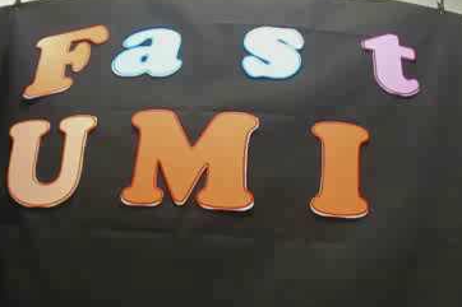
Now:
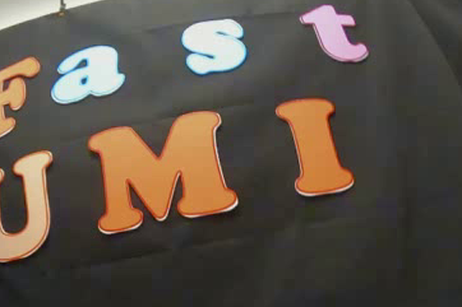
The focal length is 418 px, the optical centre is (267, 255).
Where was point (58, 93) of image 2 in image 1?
[117, 65]
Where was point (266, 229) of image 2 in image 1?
[272, 236]
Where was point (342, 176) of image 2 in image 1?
[358, 204]
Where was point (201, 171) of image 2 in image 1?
[226, 168]
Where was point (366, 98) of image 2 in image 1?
[404, 135]
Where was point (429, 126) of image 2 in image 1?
[457, 172]
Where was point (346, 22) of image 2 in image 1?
[406, 55]
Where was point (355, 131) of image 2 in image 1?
[382, 164]
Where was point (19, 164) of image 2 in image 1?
[65, 122]
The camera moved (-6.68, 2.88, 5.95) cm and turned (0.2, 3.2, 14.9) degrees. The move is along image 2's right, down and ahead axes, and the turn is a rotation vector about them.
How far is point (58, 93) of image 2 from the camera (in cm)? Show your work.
Match in image 1: (117, 65)
Lens distortion: too large to triangulate
Estimated depth ~ 116.3 cm
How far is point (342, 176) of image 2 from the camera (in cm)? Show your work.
Match in image 1: (358, 204)
Lens distortion: too large to triangulate
Estimated depth ~ 115.9 cm
